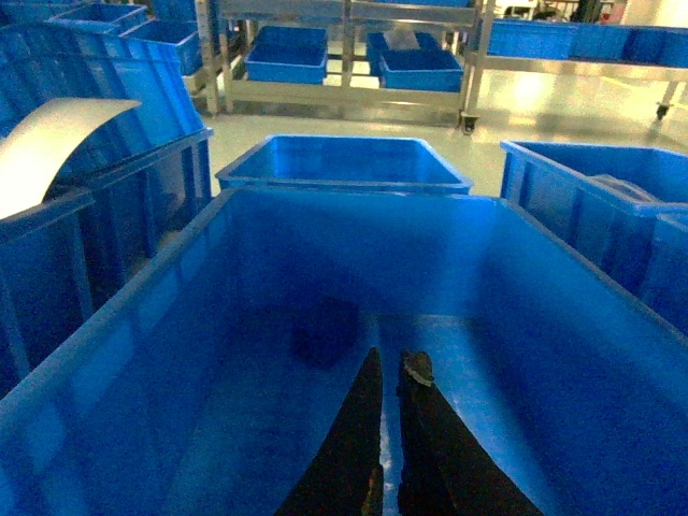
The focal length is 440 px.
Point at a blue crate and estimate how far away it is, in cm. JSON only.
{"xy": [302, 161], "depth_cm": 89.9}
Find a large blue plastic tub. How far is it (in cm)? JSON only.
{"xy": [586, 190], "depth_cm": 56.8}
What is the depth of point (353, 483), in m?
0.062
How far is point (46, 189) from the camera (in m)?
0.395
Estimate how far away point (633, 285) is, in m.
0.497
